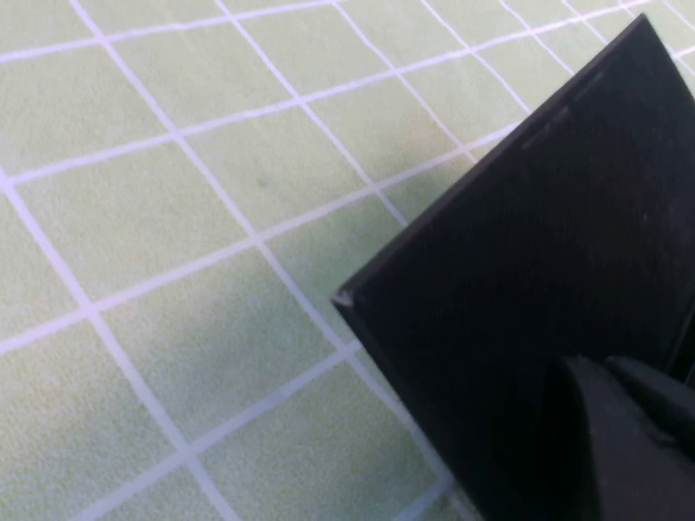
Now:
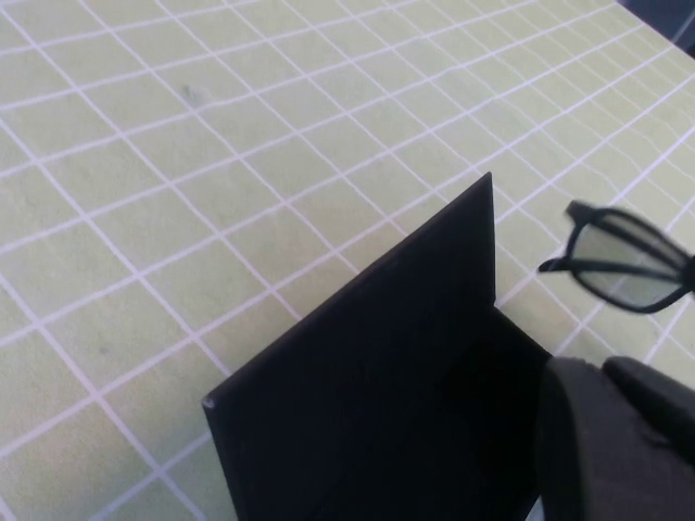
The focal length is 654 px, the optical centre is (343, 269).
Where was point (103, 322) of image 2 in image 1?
[260, 148]
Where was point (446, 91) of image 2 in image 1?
out of view
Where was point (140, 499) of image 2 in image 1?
[322, 385]
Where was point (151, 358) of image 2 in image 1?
[322, 205]
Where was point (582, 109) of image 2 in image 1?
out of view
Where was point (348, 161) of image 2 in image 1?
[537, 18]
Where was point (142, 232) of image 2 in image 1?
[302, 50]
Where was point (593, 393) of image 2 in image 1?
on the gripper
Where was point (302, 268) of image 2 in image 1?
[497, 130]
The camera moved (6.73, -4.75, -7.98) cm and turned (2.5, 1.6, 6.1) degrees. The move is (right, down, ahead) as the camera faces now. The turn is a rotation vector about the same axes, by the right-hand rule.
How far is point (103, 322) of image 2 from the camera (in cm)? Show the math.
Match in image 1: (260, 148)
Lens distortion: small
Without the rotation = (260, 148) rotated by (-2.5, -1.6, -6.1) degrees = (231, 187)
Disparity in y = 187 - 322 = -135 px
Pixels from centre = 187 - 269 = -82 px
Depth = (focal length * move down - pixels from centre * move ahead) / disparity = (654 * (-4.75) - (-82) * (-7.98)) / (-135) = (-3106.5 - 654.36) / (-135) = -3760.86 / (-135) = 27.9 cm
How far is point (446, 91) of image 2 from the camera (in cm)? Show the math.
Match in image 1: out of view, so can't triangulate
Depth by eye: about 48.6 cm
